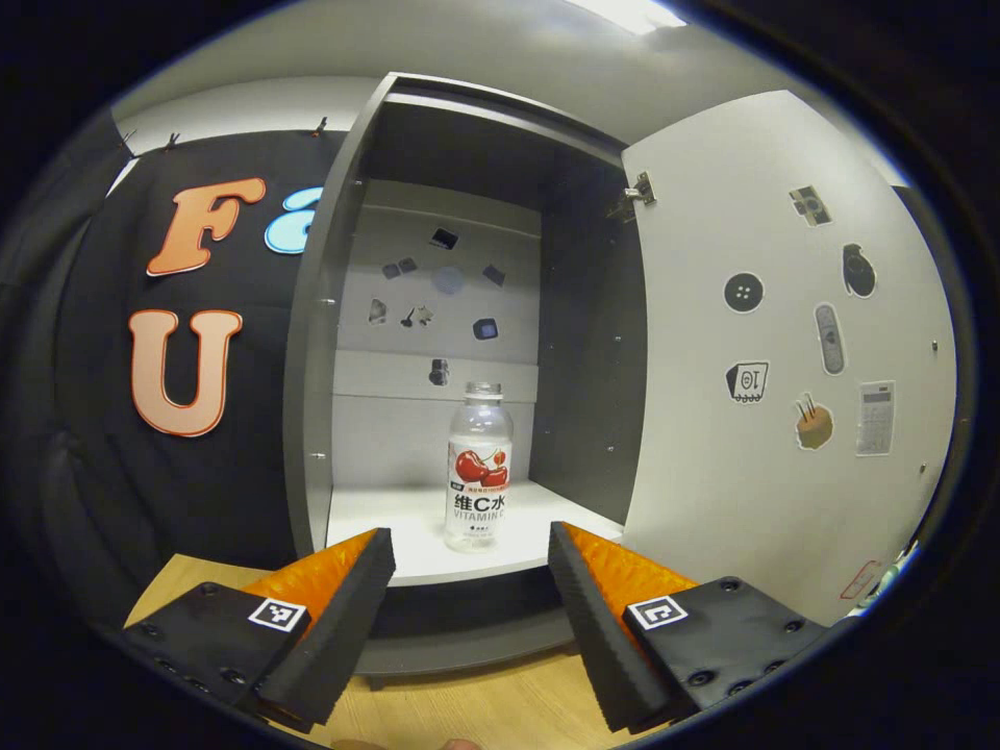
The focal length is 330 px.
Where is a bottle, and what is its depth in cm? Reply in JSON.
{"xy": [482, 423], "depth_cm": 13.1}
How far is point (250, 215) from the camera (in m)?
0.242
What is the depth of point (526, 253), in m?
0.267
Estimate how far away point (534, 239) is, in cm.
27.0
